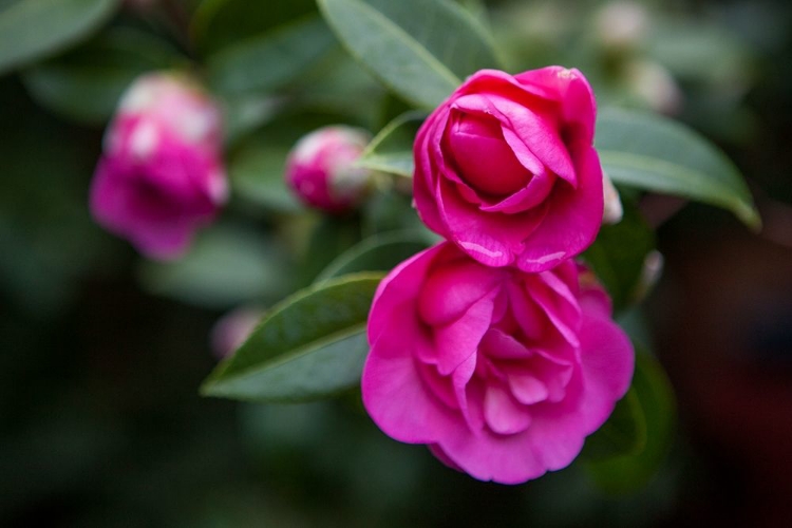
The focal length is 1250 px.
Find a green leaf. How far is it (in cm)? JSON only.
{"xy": [302, 345], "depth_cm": 33.7}
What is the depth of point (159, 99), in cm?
42.5
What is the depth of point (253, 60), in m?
0.43
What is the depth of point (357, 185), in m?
0.39
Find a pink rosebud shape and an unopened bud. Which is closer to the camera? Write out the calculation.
Pink rosebud shape: at (492, 362), depth ≈ 30.8 cm
Unopened bud: at (330, 168), depth ≈ 38.1 cm
Comparison: 30.8 < 38.1
Closer to the camera: pink rosebud shape
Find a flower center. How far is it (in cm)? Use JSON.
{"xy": [485, 155], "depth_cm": 29.4}
